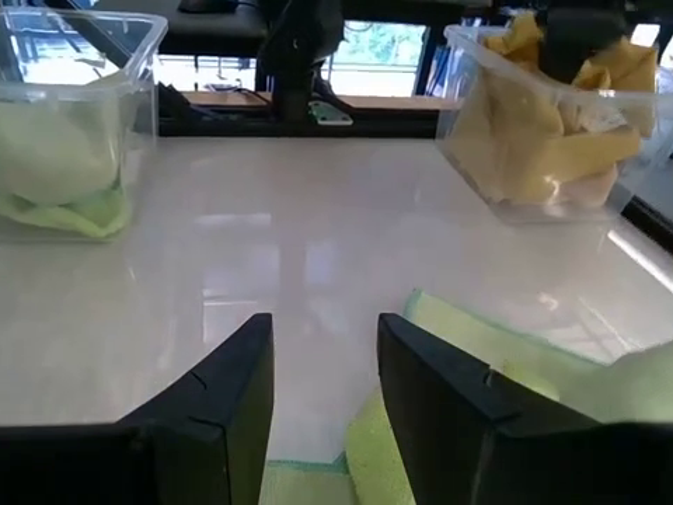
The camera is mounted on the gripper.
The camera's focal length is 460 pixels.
| the bin at pixel (18, 90) along-axis offset from the fingertips | 0.247 m |
| side offset from the gripper to the bin at pixel (18, 90) | left by 0.200 m |
| the bin at pixel (18, 90) up/down offset (gripper frame) | up by 0.052 m |
